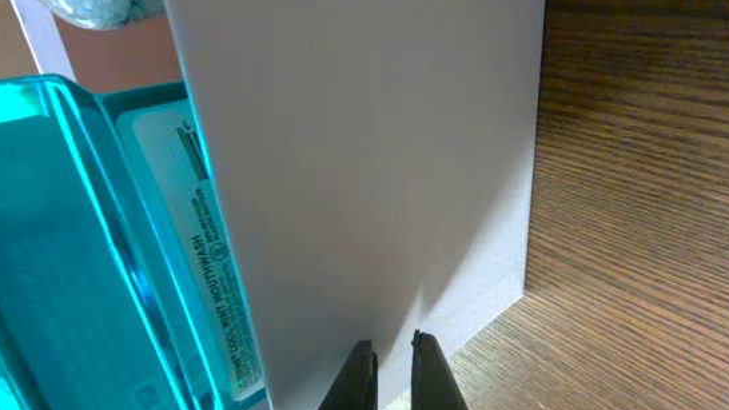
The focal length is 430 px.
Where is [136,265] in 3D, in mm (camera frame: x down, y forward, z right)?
(10, 75, -39)

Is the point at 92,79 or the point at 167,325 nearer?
the point at 167,325

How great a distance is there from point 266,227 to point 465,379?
0.498 ft

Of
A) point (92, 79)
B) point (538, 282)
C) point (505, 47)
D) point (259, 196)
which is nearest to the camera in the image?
point (259, 196)

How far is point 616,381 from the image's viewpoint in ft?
0.426

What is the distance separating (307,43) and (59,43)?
0.189m

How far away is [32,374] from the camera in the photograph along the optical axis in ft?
0.226

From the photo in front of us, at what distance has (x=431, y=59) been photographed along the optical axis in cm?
8.3

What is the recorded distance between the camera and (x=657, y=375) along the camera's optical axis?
118mm

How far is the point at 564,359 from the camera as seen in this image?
143 mm

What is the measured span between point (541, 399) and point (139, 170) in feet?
0.503

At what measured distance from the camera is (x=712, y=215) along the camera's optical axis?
9.6cm

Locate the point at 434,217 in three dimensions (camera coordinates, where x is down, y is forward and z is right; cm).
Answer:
(0.3, 9.7, 1.6)

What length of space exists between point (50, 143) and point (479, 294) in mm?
105

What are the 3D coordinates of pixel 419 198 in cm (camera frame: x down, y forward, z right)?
(-0.1, 9.2, 1.2)

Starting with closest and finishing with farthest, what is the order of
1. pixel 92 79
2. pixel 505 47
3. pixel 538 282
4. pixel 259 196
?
1. pixel 259 196
2. pixel 505 47
3. pixel 538 282
4. pixel 92 79

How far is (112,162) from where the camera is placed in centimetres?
7.4

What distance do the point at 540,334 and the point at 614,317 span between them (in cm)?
3.0

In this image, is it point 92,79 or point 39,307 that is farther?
point 92,79

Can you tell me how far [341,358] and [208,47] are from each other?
2.48 inches

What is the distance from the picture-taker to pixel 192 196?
0.264 ft

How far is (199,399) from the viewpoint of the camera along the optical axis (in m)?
0.082

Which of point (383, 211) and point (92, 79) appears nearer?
point (383, 211)
